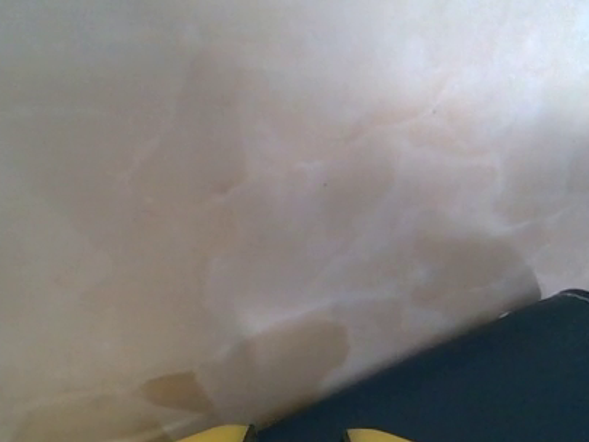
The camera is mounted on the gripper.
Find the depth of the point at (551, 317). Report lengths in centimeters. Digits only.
11.8

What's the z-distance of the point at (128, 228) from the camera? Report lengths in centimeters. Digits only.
8.2

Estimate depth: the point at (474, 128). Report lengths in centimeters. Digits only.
10.5

